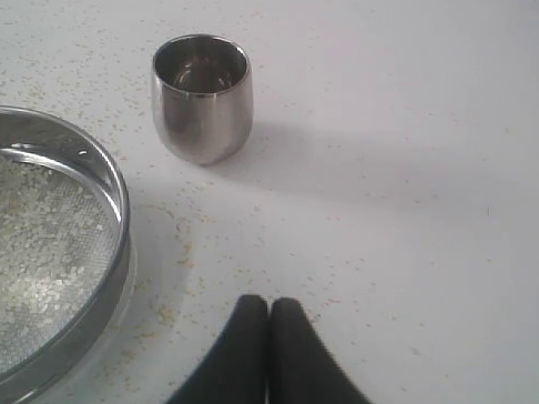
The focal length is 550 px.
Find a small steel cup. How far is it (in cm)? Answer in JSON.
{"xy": [195, 132], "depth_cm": 37.7}
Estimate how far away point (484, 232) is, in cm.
38.8
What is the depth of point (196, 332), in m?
0.329
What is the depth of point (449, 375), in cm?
32.0
